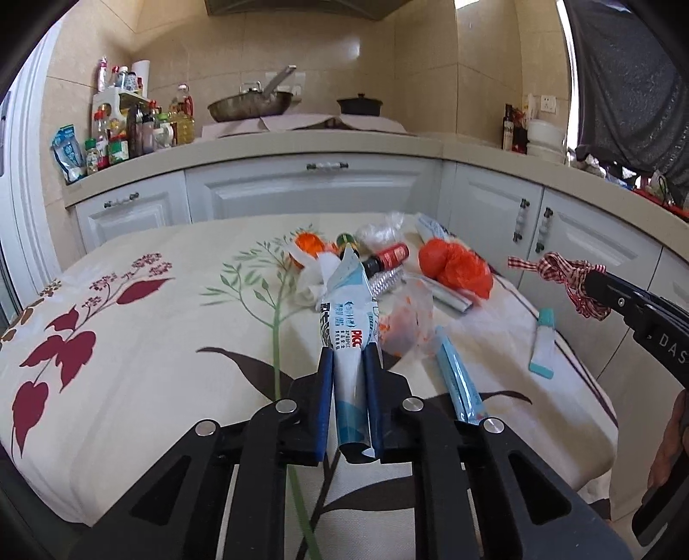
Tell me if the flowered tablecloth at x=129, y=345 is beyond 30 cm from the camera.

no

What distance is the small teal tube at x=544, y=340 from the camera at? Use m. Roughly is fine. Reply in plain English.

The depth of the small teal tube at x=544, y=340 is 0.19 m.

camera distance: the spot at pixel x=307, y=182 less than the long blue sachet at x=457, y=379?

no

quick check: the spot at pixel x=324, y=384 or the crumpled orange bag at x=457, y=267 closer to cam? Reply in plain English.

Of the crumpled orange bag at x=457, y=267 and the spot at pixel x=324, y=384, the one nearer the lens is the spot at pixel x=324, y=384.

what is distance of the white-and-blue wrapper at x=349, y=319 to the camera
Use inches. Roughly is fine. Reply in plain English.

Along the camera's viewing axis, the white-and-blue wrapper at x=349, y=319 is 5 in out.

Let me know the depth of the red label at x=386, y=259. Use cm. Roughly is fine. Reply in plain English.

From where the picture was taken, the red label at x=386, y=259 is about 28 cm away.

